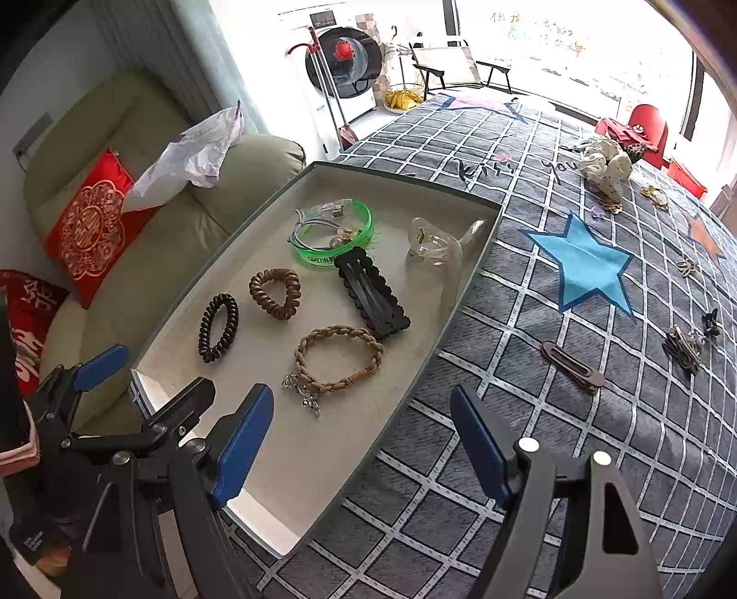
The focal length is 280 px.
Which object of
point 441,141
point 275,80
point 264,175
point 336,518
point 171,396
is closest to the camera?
point 336,518

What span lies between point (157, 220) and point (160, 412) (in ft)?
2.25

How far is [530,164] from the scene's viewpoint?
272 millimetres

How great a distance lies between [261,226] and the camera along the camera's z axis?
0.27 meters

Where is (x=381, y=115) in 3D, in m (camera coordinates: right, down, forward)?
(0.143, -1.363, 1.587)

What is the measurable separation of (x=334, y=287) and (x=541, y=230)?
0.20 m

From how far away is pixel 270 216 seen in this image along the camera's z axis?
0.883 ft

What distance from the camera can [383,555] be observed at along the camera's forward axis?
5.00 inches

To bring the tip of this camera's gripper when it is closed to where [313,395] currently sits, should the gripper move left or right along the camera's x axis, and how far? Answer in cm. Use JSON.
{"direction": "left", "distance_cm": 3.3}

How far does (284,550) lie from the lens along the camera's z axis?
0.12m

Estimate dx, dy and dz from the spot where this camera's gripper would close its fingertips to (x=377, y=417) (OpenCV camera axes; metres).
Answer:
(0.009, 0.028, 0.043)

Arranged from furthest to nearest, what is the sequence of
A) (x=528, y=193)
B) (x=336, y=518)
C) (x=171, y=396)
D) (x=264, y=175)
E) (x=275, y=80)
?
(x=275, y=80)
(x=264, y=175)
(x=528, y=193)
(x=171, y=396)
(x=336, y=518)

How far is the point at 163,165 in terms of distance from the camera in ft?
1.74

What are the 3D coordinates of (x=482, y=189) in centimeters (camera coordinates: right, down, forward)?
(13.0, -13.4, 26.1)

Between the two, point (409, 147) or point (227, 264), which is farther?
point (409, 147)

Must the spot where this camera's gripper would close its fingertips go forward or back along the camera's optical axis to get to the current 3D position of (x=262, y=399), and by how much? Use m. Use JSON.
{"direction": "back", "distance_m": 0.027}

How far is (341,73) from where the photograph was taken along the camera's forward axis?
3.995ft

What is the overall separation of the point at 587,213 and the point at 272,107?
3.470 feet

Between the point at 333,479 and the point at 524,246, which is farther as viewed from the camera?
the point at 524,246

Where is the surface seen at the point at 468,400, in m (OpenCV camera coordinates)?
(0.038, 0.030, 0.093)

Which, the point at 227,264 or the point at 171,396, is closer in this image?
the point at 171,396

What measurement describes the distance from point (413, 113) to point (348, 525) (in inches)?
21.49

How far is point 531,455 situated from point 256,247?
27.9cm

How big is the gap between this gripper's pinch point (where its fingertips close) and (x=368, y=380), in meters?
0.06

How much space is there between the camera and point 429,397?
0.17 metres

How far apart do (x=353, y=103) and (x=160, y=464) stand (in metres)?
2.00

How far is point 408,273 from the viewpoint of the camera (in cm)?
22.0
